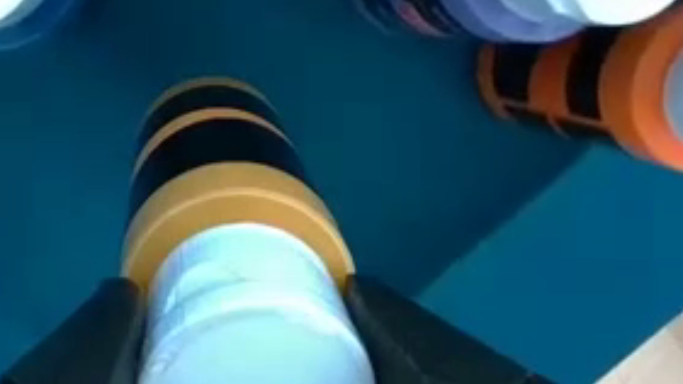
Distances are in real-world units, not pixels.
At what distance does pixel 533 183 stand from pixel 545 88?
56 millimetres

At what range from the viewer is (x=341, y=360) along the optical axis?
0.284 ft

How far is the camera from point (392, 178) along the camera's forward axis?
24.0 cm

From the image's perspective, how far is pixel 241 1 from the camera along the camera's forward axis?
0.716 ft

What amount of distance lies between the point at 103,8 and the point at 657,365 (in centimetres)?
20.5

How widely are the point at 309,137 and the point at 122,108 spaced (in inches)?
2.14

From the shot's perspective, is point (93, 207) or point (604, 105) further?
point (93, 207)

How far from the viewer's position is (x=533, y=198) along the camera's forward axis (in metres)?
0.25

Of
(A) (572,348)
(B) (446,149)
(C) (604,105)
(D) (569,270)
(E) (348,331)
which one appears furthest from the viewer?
(B) (446,149)

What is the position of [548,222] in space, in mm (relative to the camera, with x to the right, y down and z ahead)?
(58, 9, 243)

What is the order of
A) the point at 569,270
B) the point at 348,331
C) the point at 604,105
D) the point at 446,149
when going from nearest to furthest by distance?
1. the point at 348,331
2. the point at 604,105
3. the point at 569,270
4. the point at 446,149

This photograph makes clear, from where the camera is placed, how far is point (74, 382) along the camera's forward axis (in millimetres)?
71

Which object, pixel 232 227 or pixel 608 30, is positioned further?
pixel 608 30

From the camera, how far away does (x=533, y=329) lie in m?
0.21

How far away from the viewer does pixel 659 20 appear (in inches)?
6.67

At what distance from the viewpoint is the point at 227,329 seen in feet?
0.27

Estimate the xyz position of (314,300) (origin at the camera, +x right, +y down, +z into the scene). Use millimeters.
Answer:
(-3, 12, 87)

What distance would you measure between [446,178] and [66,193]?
0.11 meters

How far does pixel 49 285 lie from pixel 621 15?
165mm

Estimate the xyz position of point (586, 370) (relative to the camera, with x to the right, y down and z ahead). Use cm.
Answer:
(5.3, 4.0, 19.0)

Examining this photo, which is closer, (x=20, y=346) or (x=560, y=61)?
(x=560, y=61)

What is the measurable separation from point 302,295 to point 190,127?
60 mm

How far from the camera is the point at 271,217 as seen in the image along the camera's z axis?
106 mm
